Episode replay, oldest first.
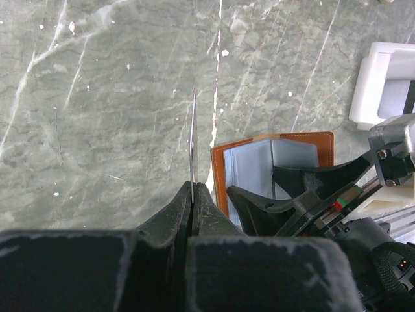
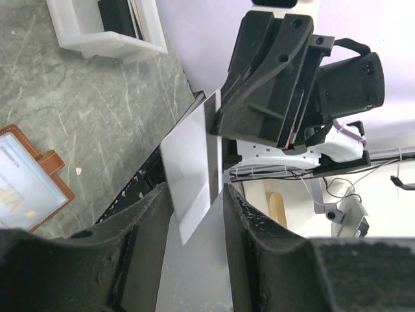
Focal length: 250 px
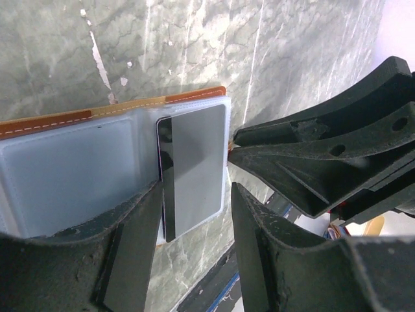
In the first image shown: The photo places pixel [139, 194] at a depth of 240 mm.
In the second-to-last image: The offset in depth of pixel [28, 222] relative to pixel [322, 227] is -776 mm.
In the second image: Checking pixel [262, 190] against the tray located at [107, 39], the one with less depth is the tray located at [107, 39].
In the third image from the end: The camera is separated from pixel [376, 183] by 188 mm.
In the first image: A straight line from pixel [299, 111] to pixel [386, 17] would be 264 mm long.
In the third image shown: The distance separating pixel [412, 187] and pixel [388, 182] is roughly 12 mm.
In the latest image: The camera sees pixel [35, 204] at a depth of 106 mm.
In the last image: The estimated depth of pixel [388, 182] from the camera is 144 mm.
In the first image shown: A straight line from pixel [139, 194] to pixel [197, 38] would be 161 mm long.
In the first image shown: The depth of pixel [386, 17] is 429 mm.
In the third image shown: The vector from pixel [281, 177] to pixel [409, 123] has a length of 86 mm.
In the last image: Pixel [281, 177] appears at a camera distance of 191 mm.
